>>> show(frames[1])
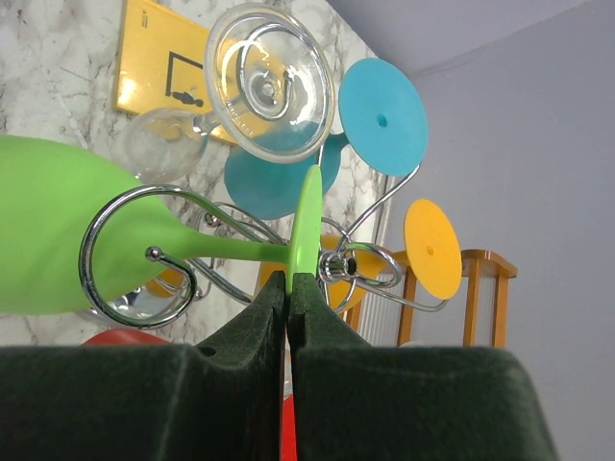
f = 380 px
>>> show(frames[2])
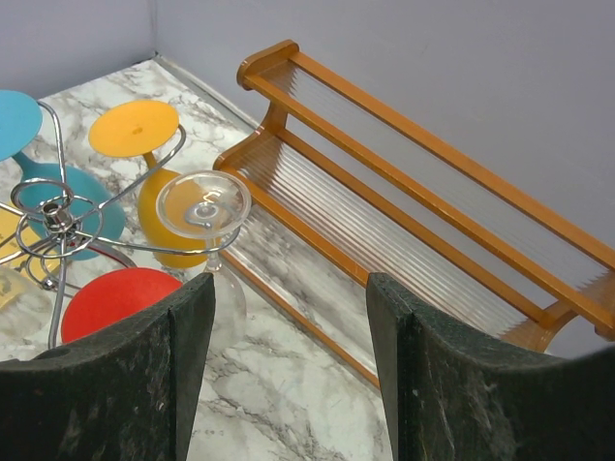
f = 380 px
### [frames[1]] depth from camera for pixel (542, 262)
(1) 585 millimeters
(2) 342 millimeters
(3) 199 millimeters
1

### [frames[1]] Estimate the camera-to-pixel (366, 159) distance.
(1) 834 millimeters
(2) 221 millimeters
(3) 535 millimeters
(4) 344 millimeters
2

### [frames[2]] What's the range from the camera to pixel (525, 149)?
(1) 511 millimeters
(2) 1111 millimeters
1

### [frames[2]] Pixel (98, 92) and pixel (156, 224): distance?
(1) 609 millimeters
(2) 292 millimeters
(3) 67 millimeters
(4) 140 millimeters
1

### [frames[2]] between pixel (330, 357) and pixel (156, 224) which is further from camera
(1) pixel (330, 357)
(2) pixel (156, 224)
1

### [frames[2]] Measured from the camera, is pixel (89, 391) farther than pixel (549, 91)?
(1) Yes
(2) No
2

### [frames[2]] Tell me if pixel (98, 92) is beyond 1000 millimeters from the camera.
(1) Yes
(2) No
2

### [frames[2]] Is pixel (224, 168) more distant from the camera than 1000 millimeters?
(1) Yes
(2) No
2

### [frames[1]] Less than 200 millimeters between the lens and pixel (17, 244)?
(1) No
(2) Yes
2

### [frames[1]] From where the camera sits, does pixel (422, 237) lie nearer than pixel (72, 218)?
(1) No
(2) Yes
1

